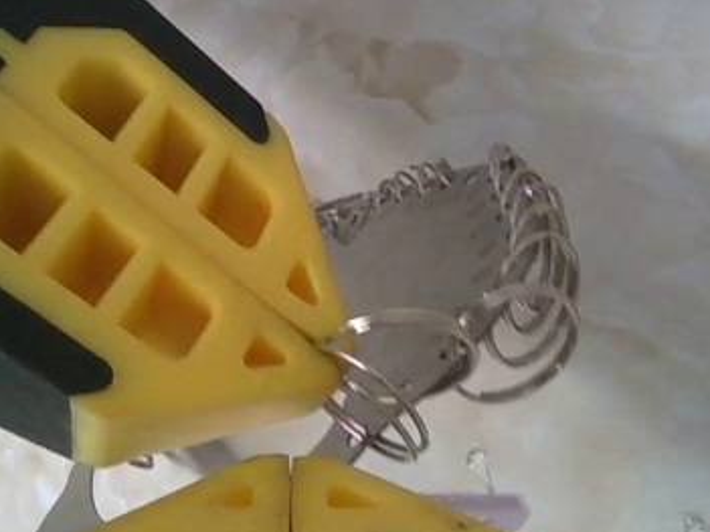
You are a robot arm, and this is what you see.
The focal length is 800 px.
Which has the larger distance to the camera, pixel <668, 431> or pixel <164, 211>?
Comparing pixel <668, 431> with pixel <164, 211>, the object at greater depth is pixel <668, 431>.
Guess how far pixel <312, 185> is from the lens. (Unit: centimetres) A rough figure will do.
The depth of pixel <312, 185> is 27 cm.
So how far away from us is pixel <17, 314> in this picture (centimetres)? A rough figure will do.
The range from the camera to pixel <17, 314> is 9 cm.
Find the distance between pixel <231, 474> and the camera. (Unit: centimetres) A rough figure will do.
The camera sees pixel <231, 474> at a depth of 9 cm.
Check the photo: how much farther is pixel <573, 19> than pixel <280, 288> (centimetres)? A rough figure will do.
Pixel <573, 19> is farther from the camera than pixel <280, 288> by 13 cm.
